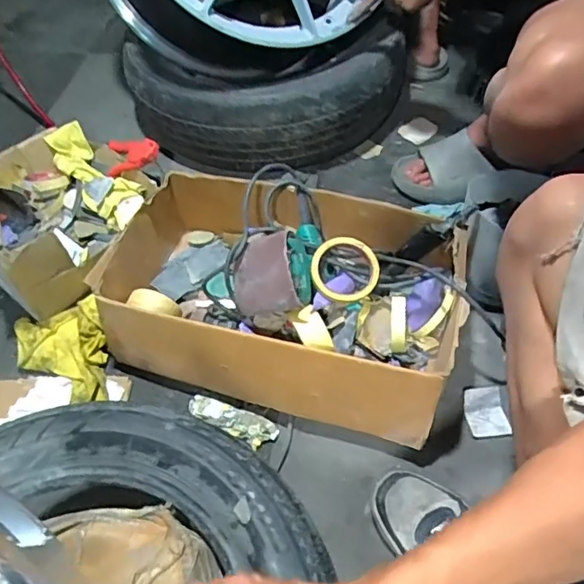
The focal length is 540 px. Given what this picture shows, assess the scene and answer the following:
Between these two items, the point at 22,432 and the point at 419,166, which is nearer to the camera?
the point at 22,432

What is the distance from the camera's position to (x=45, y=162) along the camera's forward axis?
1.034 m

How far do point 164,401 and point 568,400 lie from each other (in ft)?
1.798

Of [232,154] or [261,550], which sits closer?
[261,550]

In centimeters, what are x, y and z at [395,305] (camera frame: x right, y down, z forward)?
(15.0, 1.9, 77.4)

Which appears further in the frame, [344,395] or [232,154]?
[232,154]

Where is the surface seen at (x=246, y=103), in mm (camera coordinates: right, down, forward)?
(-77, -318, 906)

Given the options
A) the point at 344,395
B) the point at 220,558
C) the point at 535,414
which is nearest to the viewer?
the point at 535,414

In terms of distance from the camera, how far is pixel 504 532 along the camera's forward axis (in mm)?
325

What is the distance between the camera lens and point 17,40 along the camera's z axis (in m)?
1.467

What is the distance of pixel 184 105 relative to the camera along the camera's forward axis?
0.922 meters

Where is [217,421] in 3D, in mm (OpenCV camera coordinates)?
(-104, 182, 753)

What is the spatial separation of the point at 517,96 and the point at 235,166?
596 millimetres

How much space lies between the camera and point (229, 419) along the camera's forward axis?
29.53 inches

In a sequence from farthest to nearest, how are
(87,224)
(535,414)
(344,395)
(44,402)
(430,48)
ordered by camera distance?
(430,48)
(87,224)
(44,402)
(344,395)
(535,414)

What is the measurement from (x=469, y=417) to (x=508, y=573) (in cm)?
43.2

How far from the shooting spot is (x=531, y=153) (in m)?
0.609

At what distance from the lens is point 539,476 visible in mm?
334

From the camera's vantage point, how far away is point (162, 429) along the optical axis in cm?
60.3

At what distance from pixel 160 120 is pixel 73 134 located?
17.7 centimetres

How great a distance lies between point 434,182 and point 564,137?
1.369 feet

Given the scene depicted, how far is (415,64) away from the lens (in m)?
1.150

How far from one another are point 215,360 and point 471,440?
1.189 feet
